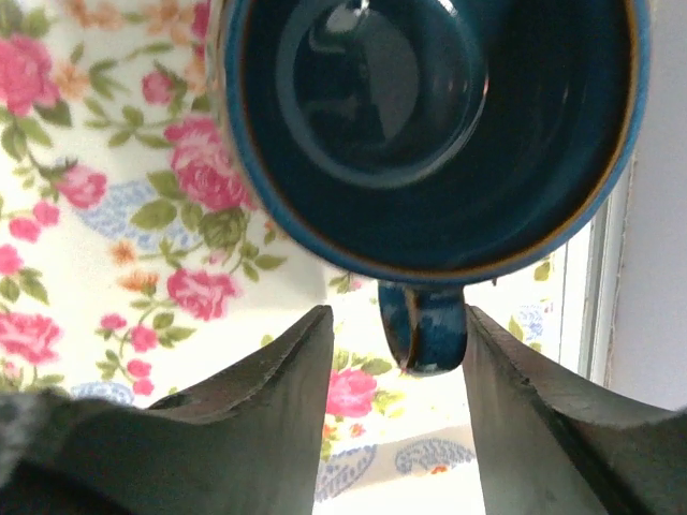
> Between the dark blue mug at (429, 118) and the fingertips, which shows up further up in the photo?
the dark blue mug at (429, 118)
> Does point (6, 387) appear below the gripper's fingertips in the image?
yes
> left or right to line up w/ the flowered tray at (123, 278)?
left
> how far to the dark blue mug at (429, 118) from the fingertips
0.061 m
